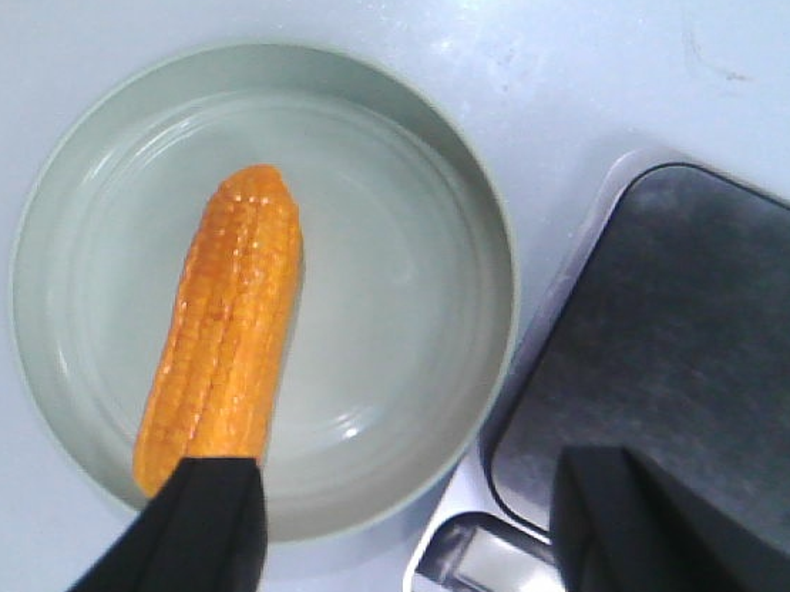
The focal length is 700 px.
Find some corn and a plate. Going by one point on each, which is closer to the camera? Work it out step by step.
Corn: at (217, 374), depth ~ 24.9 cm
Plate: at (403, 335), depth ~ 28.3 cm
Comparison: 24.9 < 28.3
Closer to the camera: corn
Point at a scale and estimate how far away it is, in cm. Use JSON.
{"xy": [688, 339], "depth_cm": 24.5}
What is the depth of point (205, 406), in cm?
24.9
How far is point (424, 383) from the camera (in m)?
0.279
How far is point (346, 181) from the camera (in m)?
0.286
